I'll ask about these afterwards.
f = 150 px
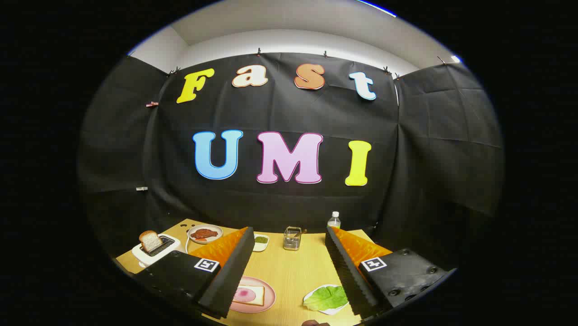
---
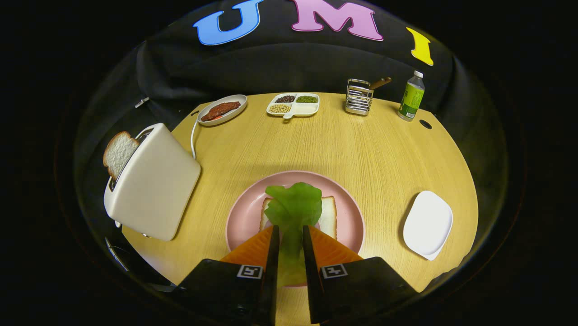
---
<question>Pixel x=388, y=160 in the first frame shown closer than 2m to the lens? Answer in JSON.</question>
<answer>{"answer": true}</answer>
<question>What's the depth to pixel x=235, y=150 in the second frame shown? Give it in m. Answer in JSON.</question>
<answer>{"answer_m": 0.337}</answer>
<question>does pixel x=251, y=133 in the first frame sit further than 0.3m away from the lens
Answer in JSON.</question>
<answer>{"answer": true}</answer>
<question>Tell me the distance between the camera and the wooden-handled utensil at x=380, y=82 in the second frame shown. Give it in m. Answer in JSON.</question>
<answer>{"answer_m": 0.252}</answer>
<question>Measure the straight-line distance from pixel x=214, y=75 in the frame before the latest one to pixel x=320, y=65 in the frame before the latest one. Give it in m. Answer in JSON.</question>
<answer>{"answer_m": 0.797}</answer>
